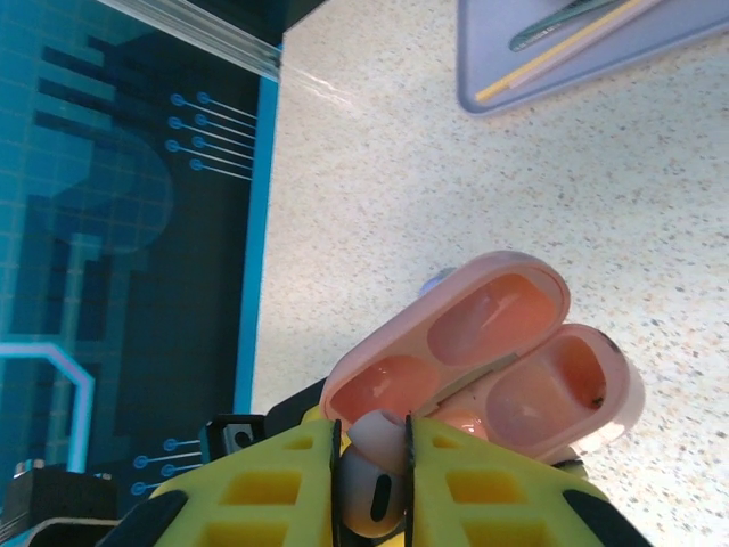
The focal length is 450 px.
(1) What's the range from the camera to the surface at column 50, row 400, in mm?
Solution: about 561 millimetres
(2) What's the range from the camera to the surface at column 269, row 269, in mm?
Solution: about 673 millimetres
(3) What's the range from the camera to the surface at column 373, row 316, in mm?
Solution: about 497 millimetres
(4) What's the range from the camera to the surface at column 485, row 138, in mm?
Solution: about 415 millimetres
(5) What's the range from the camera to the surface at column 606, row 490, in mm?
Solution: about 307 millimetres
